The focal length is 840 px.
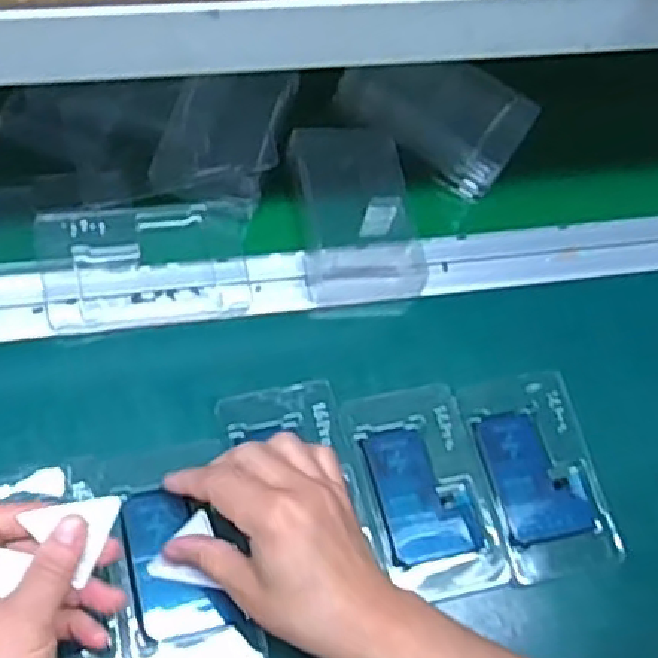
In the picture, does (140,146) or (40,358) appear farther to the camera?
(140,146)

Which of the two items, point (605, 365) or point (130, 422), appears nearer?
point (130, 422)

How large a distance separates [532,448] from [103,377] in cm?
27.1

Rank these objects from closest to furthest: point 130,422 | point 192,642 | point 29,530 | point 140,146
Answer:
point 29,530 → point 192,642 → point 130,422 → point 140,146

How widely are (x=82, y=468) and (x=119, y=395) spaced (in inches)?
2.05

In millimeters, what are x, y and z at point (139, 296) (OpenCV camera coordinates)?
(-125, -21, 545)

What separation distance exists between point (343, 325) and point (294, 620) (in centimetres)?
21.3

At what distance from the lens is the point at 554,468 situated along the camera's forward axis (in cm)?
53.5

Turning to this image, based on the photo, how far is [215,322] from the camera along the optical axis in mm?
539

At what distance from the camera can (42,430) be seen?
0.480m

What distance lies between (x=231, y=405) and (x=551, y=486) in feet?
0.673

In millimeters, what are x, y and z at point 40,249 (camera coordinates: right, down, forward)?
(-179, -50, 514)

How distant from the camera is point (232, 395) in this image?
0.513 metres

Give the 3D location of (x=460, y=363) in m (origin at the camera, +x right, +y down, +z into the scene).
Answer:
(0.084, 0.023, 0.551)

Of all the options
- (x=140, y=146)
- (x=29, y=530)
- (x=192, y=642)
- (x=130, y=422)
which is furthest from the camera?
(x=140, y=146)

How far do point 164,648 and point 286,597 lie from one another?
9.3 cm

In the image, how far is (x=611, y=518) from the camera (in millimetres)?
529

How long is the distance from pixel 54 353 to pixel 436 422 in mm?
242

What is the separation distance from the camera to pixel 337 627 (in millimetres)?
397

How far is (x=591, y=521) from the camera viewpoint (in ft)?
1.720

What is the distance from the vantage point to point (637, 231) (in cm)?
64.4

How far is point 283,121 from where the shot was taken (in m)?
0.597

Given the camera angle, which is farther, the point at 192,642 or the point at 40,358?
the point at 40,358
